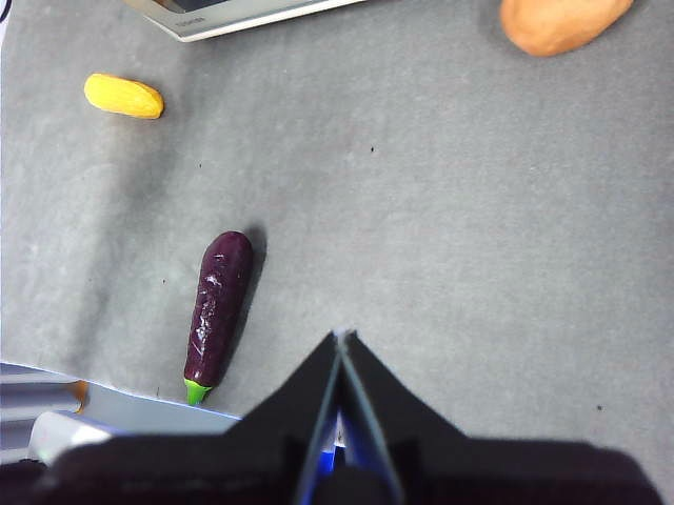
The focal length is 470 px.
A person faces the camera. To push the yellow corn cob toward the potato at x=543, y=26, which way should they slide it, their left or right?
Left.
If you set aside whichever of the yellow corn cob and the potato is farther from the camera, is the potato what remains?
Yes.
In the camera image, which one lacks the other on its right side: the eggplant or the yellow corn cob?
The eggplant.
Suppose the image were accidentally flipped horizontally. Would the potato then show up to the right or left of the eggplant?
Left.
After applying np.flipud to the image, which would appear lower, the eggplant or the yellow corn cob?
The yellow corn cob.
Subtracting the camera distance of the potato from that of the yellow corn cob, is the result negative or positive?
Positive.
